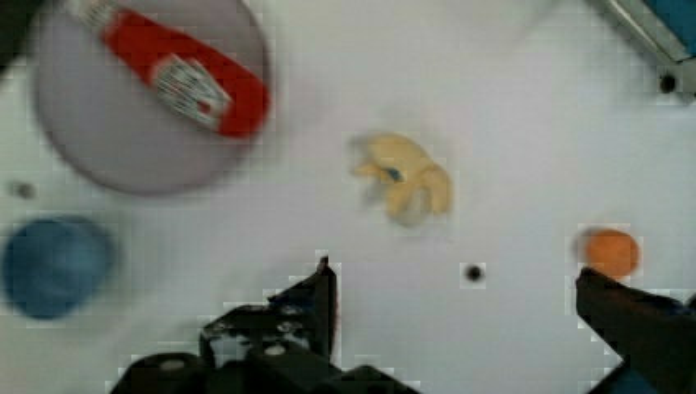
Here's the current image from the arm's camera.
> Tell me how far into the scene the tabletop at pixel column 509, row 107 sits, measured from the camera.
563 mm
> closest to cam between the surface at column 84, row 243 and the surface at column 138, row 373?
The surface at column 138, row 373
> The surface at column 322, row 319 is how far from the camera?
123 mm
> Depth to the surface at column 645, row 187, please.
557 mm
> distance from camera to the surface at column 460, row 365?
545 mm
